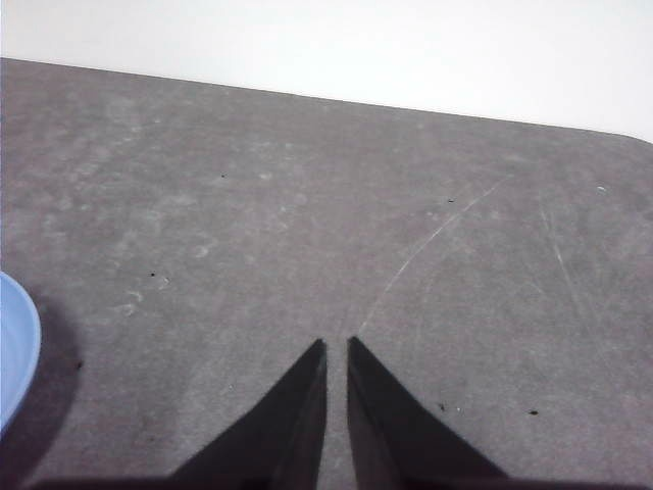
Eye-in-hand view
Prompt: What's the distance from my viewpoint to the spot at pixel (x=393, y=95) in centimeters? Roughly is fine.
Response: 69 centimeters

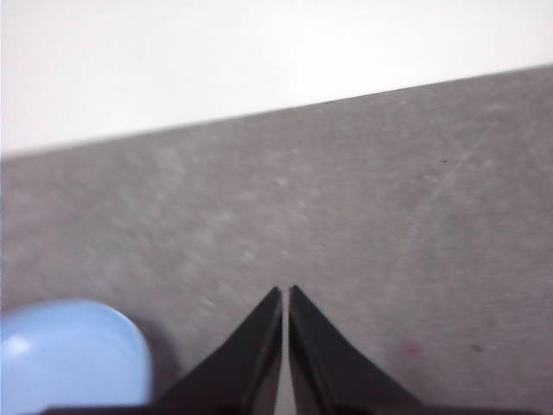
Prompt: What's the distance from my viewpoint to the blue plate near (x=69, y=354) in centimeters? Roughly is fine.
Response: 30 centimeters

